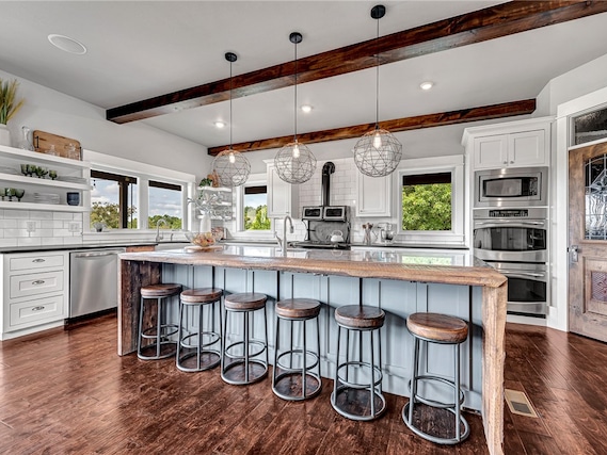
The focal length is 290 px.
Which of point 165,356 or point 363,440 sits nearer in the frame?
point 363,440

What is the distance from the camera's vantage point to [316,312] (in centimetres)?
209

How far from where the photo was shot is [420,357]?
2.01 metres

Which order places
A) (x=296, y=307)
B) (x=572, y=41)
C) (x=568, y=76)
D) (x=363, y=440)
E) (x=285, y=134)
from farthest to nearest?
(x=285, y=134)
(x=568, y=76)
(x=572, y=41)
(x=296, y=307)
(x=363, y=440)

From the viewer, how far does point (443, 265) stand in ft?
5.68

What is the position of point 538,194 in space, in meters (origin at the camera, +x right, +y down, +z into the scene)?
(2.86, -0.40, 3.48)

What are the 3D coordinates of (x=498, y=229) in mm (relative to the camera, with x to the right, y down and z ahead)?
(2484, 27, 3656)

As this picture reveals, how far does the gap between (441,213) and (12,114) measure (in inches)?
227

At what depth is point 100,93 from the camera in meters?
3.91

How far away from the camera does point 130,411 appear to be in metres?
1.94

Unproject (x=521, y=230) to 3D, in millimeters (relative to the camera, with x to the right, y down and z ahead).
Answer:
(2702, 39, 3558)

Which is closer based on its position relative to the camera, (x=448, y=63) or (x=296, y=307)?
(x=296, y=307)

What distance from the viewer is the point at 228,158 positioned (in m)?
3.18

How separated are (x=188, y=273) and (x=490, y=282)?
2557 mm

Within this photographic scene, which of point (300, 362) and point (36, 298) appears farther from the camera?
point (36, 298)

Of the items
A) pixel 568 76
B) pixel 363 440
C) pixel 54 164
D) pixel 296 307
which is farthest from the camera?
pixel 54 164

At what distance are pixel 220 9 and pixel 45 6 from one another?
140 cm

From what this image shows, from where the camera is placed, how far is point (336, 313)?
1.96 meters

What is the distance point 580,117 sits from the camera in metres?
3.21

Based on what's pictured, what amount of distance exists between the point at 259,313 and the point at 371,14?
265cm

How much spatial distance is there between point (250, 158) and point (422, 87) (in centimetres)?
384

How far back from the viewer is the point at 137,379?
2341 millimetres

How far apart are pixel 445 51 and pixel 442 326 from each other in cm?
265
